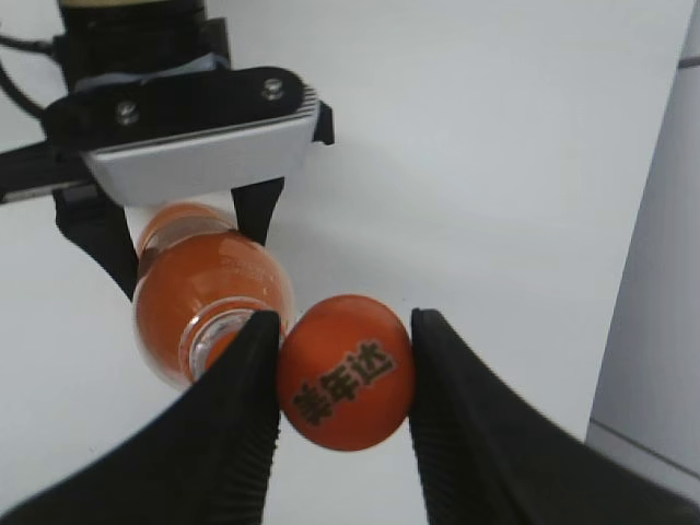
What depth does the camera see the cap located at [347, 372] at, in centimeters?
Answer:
10.4
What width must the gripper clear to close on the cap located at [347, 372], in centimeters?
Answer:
2.7
